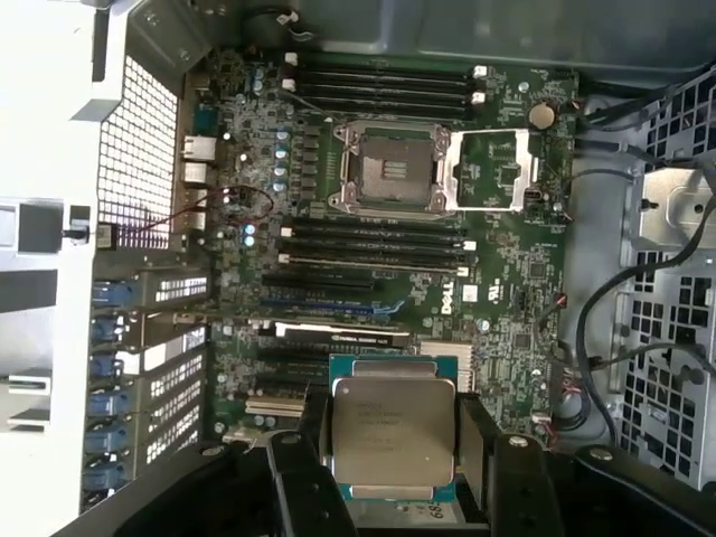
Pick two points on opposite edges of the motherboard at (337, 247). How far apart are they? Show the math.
Actual size ≈ 29.2 cm
Endpoints: (203, 242), (562, 256)
Size in pixels = √((562 − 203)² + (256 − 242)²) = 359 px
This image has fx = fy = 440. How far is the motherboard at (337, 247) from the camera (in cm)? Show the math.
Depth = focal length × actual size / size in pixels = 440 × 29.2 / 359 = 35.8 cm
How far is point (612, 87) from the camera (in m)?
0.37
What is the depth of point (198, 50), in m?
0.30
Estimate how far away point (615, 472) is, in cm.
10.0
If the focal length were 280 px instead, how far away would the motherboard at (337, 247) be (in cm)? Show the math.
Depth = focal length × actual size / size in pixels = 280 × 29.2 / 359 = 22.8 cm
